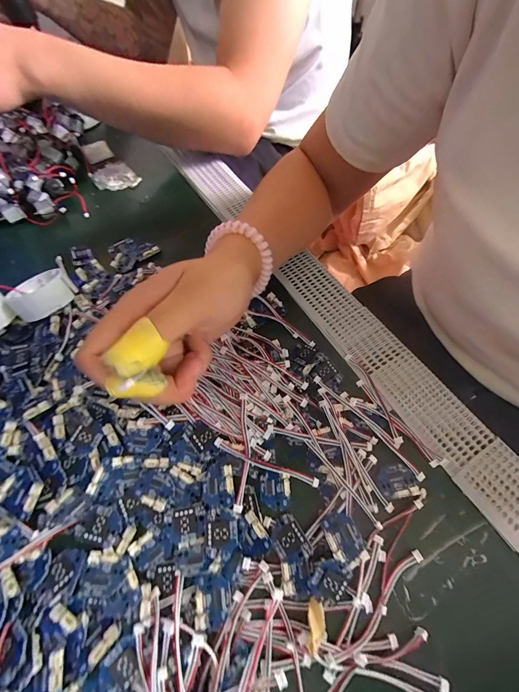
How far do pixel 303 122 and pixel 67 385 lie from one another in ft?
1.921

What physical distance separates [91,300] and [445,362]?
0.368m

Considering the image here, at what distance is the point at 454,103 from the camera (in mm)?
177

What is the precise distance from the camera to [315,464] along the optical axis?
0.225 metres

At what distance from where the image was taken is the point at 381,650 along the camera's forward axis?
17.8 cm

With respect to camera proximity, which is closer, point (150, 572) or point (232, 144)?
point (150, 572)

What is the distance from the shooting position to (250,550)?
19.9 centimetres

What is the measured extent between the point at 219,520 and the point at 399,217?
1.043 metres

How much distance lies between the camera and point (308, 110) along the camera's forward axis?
0.530 metres

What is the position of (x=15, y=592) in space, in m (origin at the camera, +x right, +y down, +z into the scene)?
(-0.151, 0.153, 0.183)

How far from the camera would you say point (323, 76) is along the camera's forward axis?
1.627 feet

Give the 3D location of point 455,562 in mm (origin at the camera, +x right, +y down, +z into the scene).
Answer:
(132, 145, 198)

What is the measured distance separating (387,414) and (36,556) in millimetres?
270

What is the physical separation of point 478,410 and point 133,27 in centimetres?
78.8

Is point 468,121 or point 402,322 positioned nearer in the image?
point 468,121

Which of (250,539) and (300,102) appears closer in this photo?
(250,539)

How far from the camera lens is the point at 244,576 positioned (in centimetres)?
19.5

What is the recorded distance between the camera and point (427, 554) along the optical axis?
20.1 cm

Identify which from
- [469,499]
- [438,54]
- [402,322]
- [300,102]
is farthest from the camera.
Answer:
[300,102]

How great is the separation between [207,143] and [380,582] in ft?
1.588

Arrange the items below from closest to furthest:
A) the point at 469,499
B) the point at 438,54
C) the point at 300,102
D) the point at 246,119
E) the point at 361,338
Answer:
the point at 438,54, the point at 469,499, the point at 361,338, the point at 246,119, the point at 300,102

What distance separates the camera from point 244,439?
0.742ft

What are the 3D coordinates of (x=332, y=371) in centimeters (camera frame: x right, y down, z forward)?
(6.3, 2.2, 25.8)
